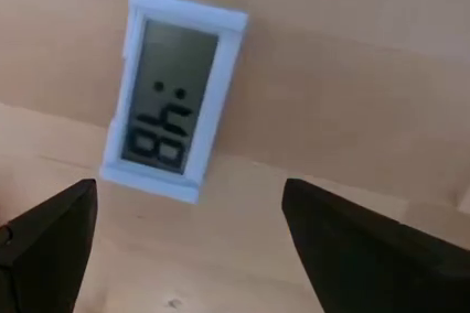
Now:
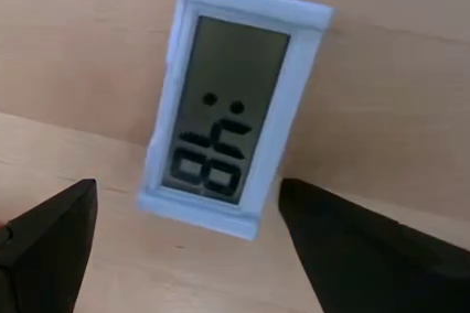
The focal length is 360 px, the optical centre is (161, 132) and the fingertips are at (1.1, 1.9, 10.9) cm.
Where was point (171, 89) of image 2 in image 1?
[127, 79]
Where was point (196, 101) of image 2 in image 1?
[148, 89]
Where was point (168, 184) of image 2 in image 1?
[127, 158]
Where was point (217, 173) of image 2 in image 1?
[166, 148]
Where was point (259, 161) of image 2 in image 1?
[198, 138]
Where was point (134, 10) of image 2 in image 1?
[98, 14]
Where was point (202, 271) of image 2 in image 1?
[156, 234]
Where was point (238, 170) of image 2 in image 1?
[182, 145]
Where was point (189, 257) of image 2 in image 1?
[144, 221]
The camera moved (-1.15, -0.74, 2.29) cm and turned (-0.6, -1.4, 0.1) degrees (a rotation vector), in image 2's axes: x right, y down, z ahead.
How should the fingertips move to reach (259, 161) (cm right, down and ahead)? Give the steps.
Same point in image 1: (198, 138)
Lens distortion: small
Corrected for the turn = (198, 138) rotated by (0.6, 1.4, -0.1) degrees = (207, 134)
Shift in x = 207 - 259 = -52 px
Pixels from centre = 207 - 161 = 46 px
Depth = (focal length * move right - pixels from centre * move ahead) / shift = (360 * (-1.15) - 46 * 2.29) / (-52) = (-414 - 105.34) / (-52) = -519.34 / (-52) = 10.0 cm
Right of the camera = (x - centre x) * depth / focal length = (259 - 161) * 10.0 / 360 = 2.7 cm
Down from the camera = (y - centre y) * depth / focal length = (161 - 132) * 10.0 / 360 = 0.8 cm
From the fingertips = (right, down, depth) - fingertips = (2.7, 0.8, 10.0) - (1.1, 1.9, 10.9) = (1.6, -1.1, -0.9) cm
Would closing now pinch that exact spot? maybe
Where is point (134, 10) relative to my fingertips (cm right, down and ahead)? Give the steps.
Same point in image 1: (98, 14)
Lens distortion: small
Corrected for the turn = (98, 14) rotated by (0.6, 1.4, -0.1) degrees = (107, 10)
Shift in x = 107 - 134 = -27 px
Pixels from centre = 107 - 161 = -54 px
Depth = (focal length * move right - pixels from centre * move ahead) / shift = (360 * (-1.15) - (-54) * 2.29) / (-27) = (-414 - (-123.66)) / (-27) = -290.34 / (-27) = 10.8 cm
Right of the camera = (x - centre x) * depth / focal length = (134 - 161) * 10.8 / 360 = -0.8 cm
Down from the camera = (y - centre y) * depth / focal length = (10 - 132) * 10.8 / 360 = -3.7 cm
From the fingertips = (right, down, depth) - fingertips = (-0.8, -3.7, 10.8) - (1.1, 1.9, 10.9) = (-1.9, -5.6, -0.1) cm
Would closing now pinch that exact spot? no
